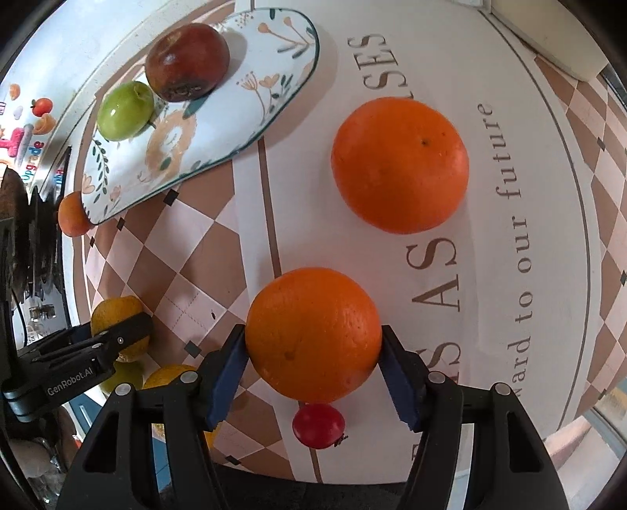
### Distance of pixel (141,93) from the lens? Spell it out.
twelve centimetres

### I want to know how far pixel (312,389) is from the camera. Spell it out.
nine centimetres

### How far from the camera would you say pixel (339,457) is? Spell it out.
fourteen centimetres

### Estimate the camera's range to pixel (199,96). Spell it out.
fourteen centimetres

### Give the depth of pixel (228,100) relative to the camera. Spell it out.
fourteen centimetres

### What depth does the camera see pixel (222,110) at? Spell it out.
fourteen centimetres

